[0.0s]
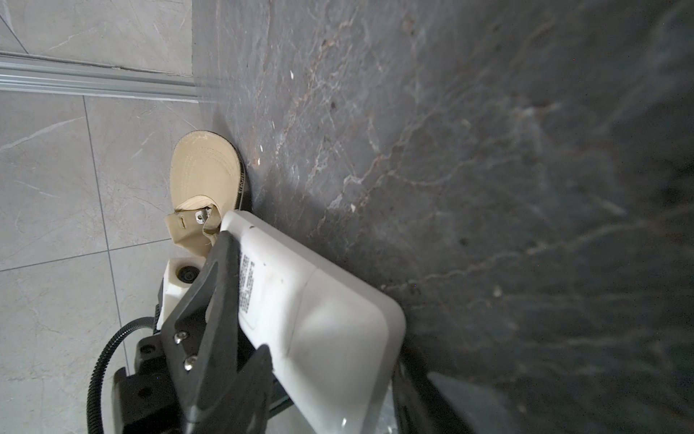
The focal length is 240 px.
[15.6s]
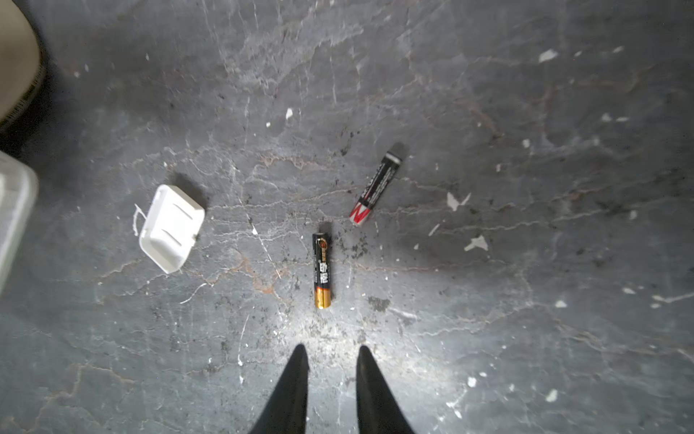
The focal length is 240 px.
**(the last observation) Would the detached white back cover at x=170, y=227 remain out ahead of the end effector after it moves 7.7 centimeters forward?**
yes

